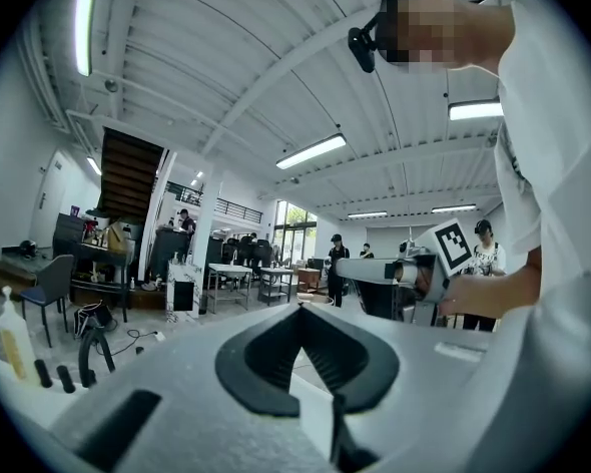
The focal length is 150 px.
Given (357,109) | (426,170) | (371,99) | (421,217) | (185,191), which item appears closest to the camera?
(371,99)

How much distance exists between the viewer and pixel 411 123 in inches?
54.42

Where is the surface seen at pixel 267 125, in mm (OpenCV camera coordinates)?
(-394, -1591, 1854)

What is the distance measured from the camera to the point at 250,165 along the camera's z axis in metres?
2.953

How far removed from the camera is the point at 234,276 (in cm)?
258.1

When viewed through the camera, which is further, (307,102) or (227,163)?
(227,163)

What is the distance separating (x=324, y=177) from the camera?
9.179 ft

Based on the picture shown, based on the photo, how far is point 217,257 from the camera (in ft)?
9.415

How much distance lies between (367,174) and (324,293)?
351.4cm

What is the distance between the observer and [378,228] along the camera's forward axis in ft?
15.899

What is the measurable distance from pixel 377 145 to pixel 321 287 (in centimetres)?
437.5

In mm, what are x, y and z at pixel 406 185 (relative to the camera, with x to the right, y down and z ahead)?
(2520, -1135, 2896)

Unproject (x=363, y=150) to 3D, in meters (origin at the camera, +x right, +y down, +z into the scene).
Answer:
(1.099, -1.382, 2.128)

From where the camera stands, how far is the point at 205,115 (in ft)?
5.266

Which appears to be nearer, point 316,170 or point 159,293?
point 159,293

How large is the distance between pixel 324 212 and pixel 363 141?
283.2 cm

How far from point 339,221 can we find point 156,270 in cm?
507.2

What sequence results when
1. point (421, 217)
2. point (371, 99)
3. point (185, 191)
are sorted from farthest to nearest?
point (185, 191) → point (421, 217) → point (371, 99)

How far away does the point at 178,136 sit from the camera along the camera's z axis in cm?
185.8

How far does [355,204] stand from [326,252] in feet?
5.983

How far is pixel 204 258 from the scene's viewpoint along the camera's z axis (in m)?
2.352

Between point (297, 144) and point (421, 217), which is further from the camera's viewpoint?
point (421, 217)

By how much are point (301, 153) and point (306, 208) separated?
96.97 inches
